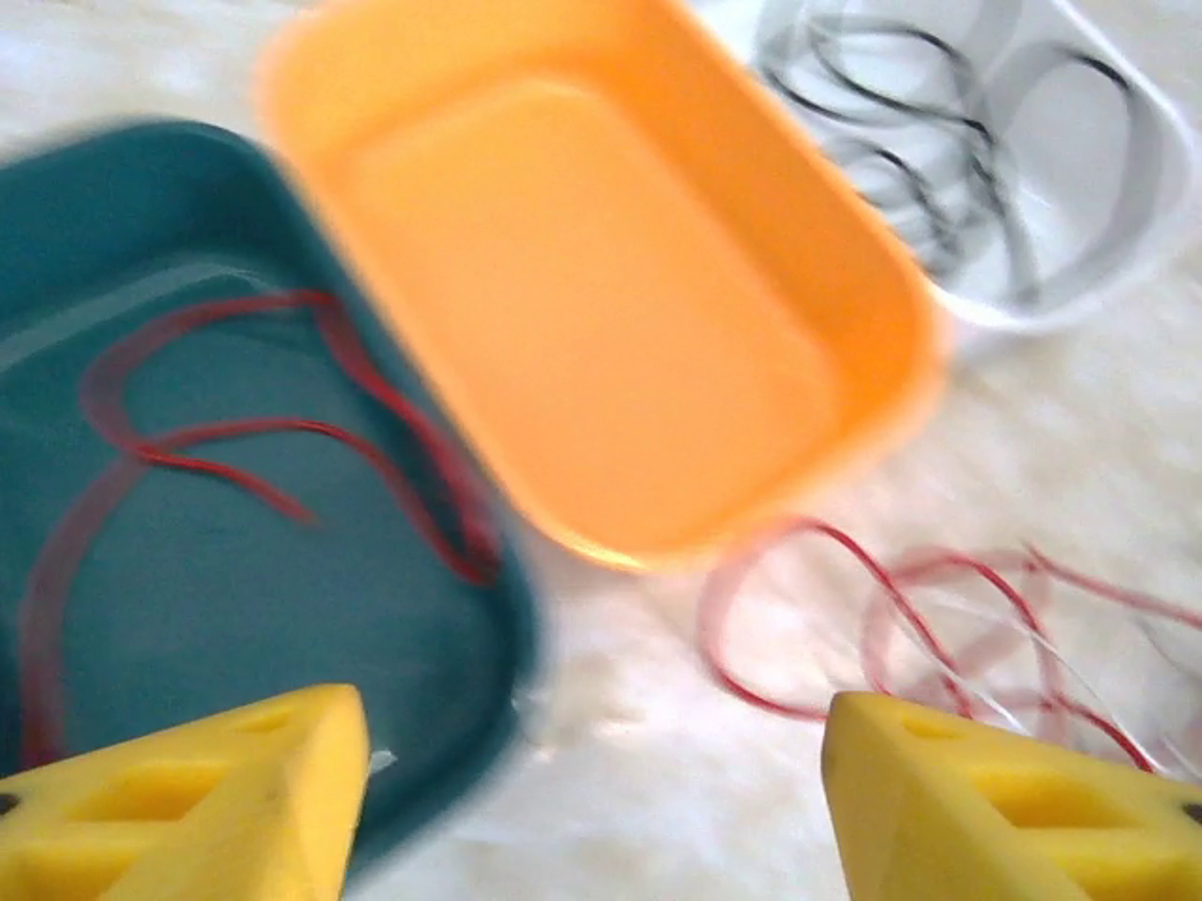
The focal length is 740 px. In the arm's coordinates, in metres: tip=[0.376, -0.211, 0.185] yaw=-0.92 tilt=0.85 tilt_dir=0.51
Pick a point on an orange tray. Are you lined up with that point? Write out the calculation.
Orange tray: pixel (665, 323)
Going straight down, the gripper lands at: (526, 739)
Gap right in the picture ≈ 0.056 m
Gap up in the picture ≈ 0.162 m
Picture right, in the arm's axes = (cos(yaw), sin(yaw)) = (cos(-0.92), sin(-0.92)) = (0.606, -0.796)
Picture up, in the arm's axes = (-sin(yaw), cos(yaw)) = (0.796, 0.606)
Move = gap right × picture right + gap up × picture up = 0.056 × (0.606, -0.796) + 0.162 × (0.796, 0.606) = (0.163, 0.054) m
New position = tip + move = (0.376, -0.211) + (0.163, 0.054) = (0.539, -0.157) m
Length of the move = √(0.163² + 0.054²) = 0.172 m
Lined up (within 0.02 m)? 0.172 ≥ 0.02, so no
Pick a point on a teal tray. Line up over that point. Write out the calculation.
Teal tray: pixel (215, 605)
Going straight down, the gripper lands at: (526, 739)
Gap right in the picture ≈ -0.104 m
Gap up in the picture ≈ 0.042 m
Picture right, in the arm's axes = (cos(yaw), sin(yaw)) = (cos(-0.92), sin(-0.92)) = (0.606, -0.796)
Picture up, in the arm's axes = (-sin(yaw), cos(yaw)) = (0.796, 0.606)
Move = gap right × picture right + gap up × picture up = -0.104 × (0.606, -0.796) + 0.042 × (0.796, 0.606) = (-0.030, 0.108) m
New position = tip + move = (0.376, -0.211) + (-0.030, 0.108) = (0.346, -0.103) m
Length of the move = √((-0.030)² + 0.108²) = 0.112 m
Lined up already (within 0.02 m)? 0.112 ≥ 0.02, so no
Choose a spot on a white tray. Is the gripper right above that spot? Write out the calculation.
White tray: pixel (1065, 141)
Going straight down, the gripper lands at: (526, 739)
Gap right in the picture ≈ 0.240 m
Gap up in the picture ≈ 0.259 m
Picture right, in the arm's axes = (cos(yaw), sin(yaw)) = (cos(-0.92), sin(-0.92)) = (0.606, -0.796)
Picture up, in the arm's axes = (-sin(yaw), cos(yaw)) = (0.796, 0.606)
Move = gap right × picture right + gap up × picture up = 0.240 × (0.606, -0.796) + 0.259 × (0.796, 0.606) = (0.352, -0.034) m
New position = tip + move = (0.376, -0.211) + (0.352, -0.034) = (0.728, -0.245) m
Length of the move = √(0.352² + (-0.034)²) = 0.354 m
Lined up (within 0.02 m)? 0.354 ≥ 0.02, so no
